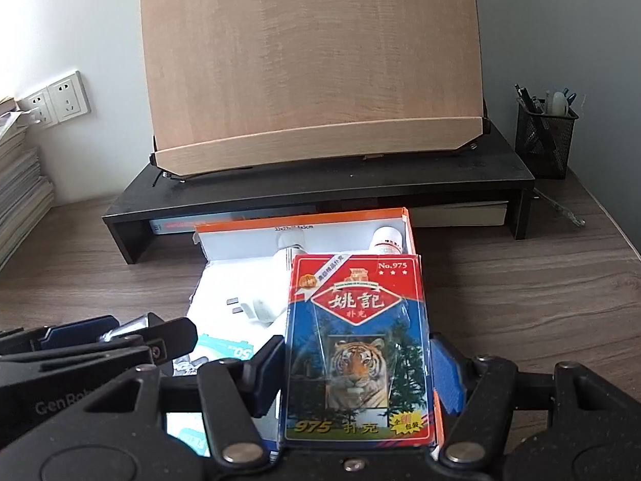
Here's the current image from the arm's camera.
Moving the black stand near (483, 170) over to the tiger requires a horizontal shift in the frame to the left.
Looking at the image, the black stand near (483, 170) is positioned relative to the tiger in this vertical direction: up.
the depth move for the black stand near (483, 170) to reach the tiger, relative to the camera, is closer
